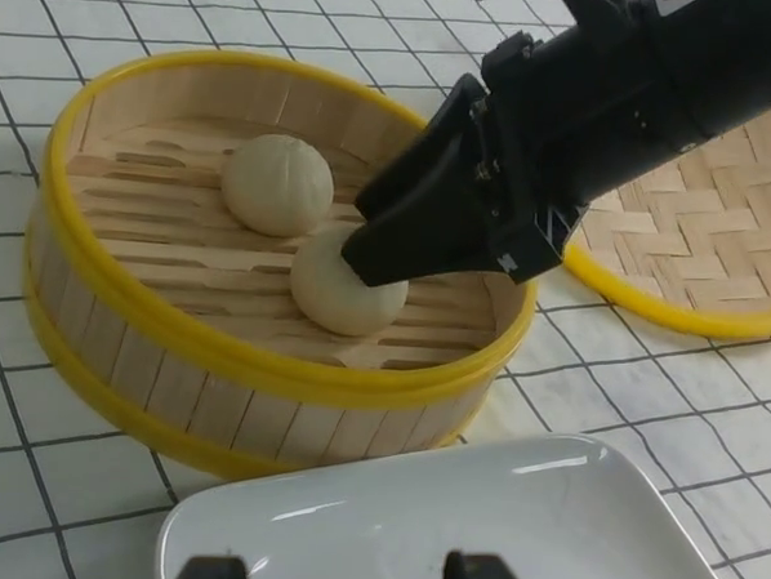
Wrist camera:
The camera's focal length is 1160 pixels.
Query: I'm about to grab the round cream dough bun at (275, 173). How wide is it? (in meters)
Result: 0.049
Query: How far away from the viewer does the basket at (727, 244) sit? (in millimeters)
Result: 687
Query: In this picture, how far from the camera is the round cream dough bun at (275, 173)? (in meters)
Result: 0.521
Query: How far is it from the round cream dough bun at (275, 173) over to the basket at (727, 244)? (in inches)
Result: 12.2
